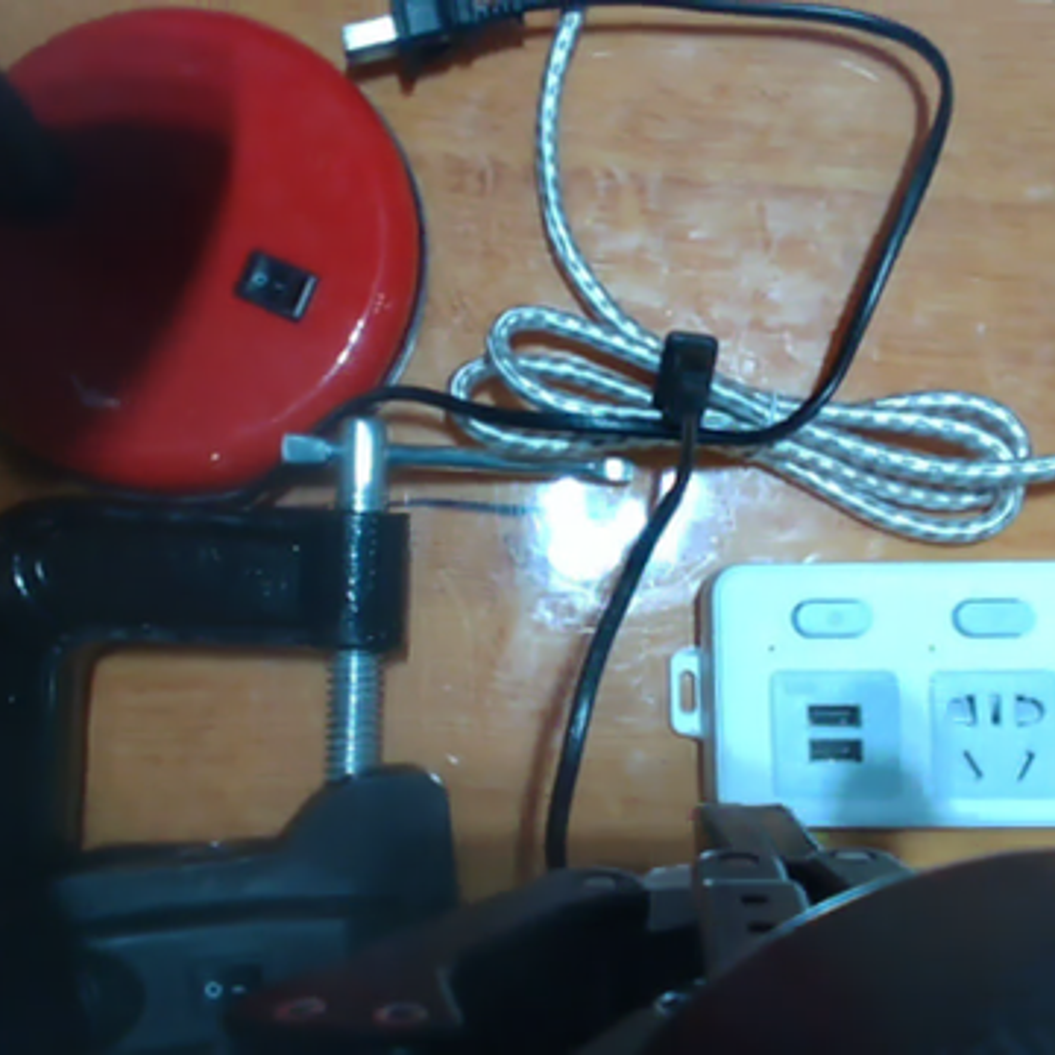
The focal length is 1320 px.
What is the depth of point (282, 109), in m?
0.373
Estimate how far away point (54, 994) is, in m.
0.313
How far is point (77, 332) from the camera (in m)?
0.369
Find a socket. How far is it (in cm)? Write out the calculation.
Position in the image: (1000, 748)
Opposite edges: (997, 672), (997, 795)
Size in the image = 795 - 672 = 123 px
True size ≈ 3.2 cm
Depth = focal length · true size / size in the image = 1320 · 3.2 / 123 = 34.3 cm
